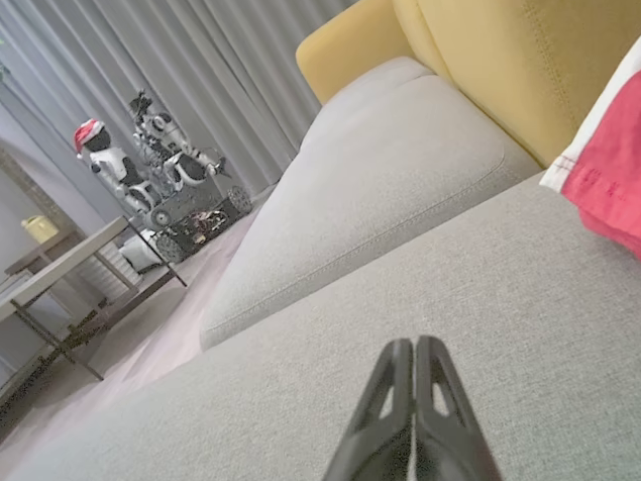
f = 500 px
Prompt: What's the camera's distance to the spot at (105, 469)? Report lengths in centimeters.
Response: 42.5 centimeters

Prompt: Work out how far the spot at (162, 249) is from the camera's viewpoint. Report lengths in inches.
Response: 138.7 inches

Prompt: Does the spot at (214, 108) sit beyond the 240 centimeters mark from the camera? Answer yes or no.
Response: yes

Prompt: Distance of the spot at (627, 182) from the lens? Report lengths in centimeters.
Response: 21.8 centimeters

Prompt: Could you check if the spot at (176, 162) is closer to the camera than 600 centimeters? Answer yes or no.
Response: yes

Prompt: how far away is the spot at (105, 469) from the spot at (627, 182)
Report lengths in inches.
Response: 17.3 inches

